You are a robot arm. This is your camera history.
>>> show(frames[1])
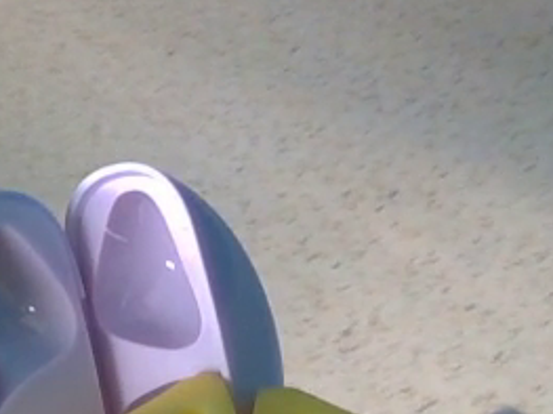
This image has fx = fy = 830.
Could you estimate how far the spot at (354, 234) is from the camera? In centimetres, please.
The spot at (354, 234) sits 46.0 cm from the camera.
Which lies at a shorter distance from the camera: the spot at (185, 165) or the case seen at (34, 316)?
Comparing the spot at (185, 165) with the case seen at (34, 316), the nearer to the camera is the case seen at (34, 316).
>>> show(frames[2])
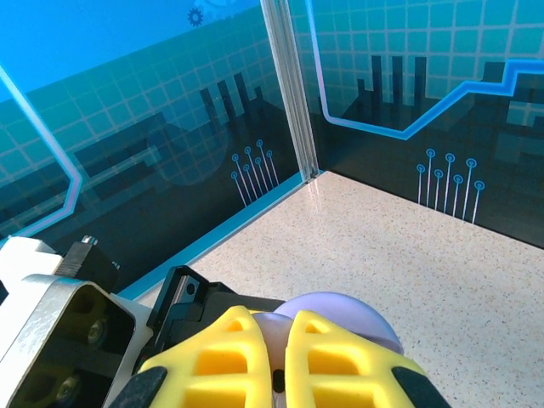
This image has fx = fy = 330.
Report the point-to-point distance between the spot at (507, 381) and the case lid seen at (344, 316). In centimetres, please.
Going straight from the spot at (507, 381) to the case lid seen at (344, 316) covers 43.7 cm.
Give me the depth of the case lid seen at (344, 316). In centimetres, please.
Relative to the camera, the case lid seen at (344, 316) sits at a depth of 10.9 cm.
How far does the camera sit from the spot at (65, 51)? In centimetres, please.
Measured from the camera, the spot at (65, 51) is 51.8 cm away.
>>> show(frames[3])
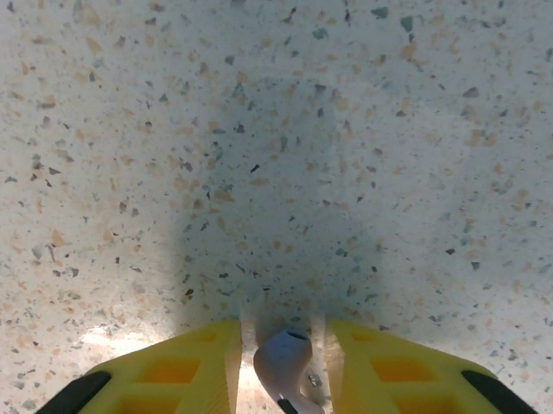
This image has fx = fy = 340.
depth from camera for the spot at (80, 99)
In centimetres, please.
From the viewpoint of this photo, the spot at (80, 99) is 7.9 cm away.
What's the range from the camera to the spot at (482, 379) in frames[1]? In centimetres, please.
From the lens, the spot at (482, 379) in frames[1] is about 39.9 cm away.
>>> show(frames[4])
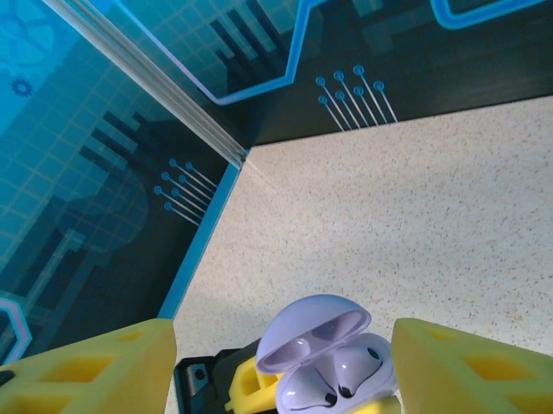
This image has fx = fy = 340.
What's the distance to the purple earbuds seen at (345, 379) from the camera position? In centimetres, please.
From the viewpoint of this photo, the purple earbuds seen at (345, 379) is 11.6 cm away.
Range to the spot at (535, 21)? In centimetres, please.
Relative to the camera, the spot at (535, 21) sits at a depth of 39.0 cm.
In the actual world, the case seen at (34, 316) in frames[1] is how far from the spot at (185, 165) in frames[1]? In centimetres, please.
Straight-line distance, the case seen at (34, 316) in frames[1] to the spot at (185, 165) in frames[1]: 42.7 cm.
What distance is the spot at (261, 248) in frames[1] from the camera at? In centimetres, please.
The distance between the lens and the spot at (261, 248) in frames[1] is 47.4 cm.
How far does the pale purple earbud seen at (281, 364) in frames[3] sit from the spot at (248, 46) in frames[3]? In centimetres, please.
A straight line from the spot at (248, 46) in frames[3] to the pale purple earbud seen at (281, 364) in frames[3] would be 8.0 cm long.
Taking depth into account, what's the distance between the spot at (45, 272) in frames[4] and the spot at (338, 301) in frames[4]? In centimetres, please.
As the crow flies, the spot at (45, 272) in frames[4] to the spot at (338, 301) in frames[4] is 64.3 cm.
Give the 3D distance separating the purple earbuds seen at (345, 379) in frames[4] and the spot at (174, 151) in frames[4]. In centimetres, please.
The real-world distance between the purple earbuds seen at (345, 379) in frames[4] and the spot at (174, 151) in frames[4] is approximately 73.4 cm.
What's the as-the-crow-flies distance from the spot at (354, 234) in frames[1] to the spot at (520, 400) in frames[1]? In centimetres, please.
The spot at (354, 234) in frames[1] and the spot at (520, 400) in frames[1] are 12.2 cm apart.
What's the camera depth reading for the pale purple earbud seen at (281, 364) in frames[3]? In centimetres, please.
The distance from the camera to the pale purple earbud seen at (281, 364) in frames[3] is 9.0 cm.
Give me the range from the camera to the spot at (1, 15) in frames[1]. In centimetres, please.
The depth of the spot at (1, 15) in frames[1] is 67.8 cm.
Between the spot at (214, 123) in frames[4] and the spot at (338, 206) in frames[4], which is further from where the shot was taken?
Between the spot at (338, 206) in frames[4] and the spot at (214, 123) in frames[4], the more distant from the lens is the spot at (214, 123) in frames[4].
